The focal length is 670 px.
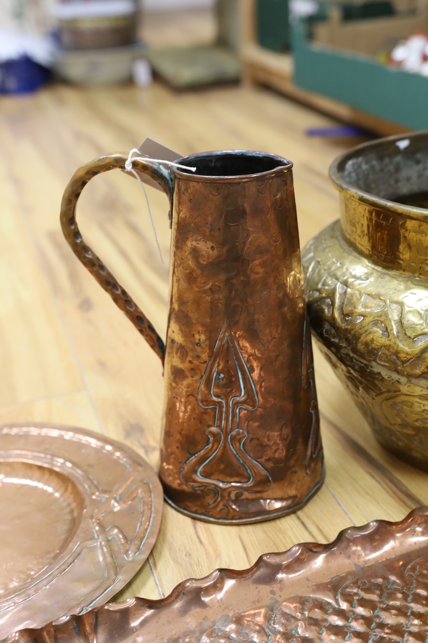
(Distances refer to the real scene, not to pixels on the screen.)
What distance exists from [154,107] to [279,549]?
1.93 meters

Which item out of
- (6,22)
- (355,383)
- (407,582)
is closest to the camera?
(407,582)

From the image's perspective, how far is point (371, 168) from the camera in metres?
0.67

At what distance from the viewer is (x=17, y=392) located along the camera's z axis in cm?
82

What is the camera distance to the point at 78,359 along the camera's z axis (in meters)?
0.89

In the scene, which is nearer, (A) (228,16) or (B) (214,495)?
(B) (214,495)

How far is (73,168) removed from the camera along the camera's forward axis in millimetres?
1688

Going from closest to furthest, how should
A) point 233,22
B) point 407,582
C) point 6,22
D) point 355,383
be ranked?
1. point 407,582
2. point 355,383
3. point 233,22
4. point 6,22

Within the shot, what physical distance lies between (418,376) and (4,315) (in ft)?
2.29

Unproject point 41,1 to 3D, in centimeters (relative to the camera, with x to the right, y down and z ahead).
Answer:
(-86, -158, 330)

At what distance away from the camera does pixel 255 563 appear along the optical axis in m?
0.49

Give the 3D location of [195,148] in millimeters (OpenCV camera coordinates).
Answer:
(-48, -455, 1754)

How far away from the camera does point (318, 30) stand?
1691 millimetres

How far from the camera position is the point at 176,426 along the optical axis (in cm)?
57

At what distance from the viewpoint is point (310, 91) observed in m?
1.80

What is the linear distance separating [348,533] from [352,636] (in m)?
0.08

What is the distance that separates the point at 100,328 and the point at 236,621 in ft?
1.87

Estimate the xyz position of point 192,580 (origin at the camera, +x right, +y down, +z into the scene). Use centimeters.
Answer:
(-2, 18, 47)

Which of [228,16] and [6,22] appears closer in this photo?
[228,16]

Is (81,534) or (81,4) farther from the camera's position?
(81,4)

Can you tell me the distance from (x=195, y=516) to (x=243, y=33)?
2.09 meters

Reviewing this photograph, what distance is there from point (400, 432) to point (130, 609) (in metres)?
0.27

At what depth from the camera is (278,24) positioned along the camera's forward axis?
2131mm
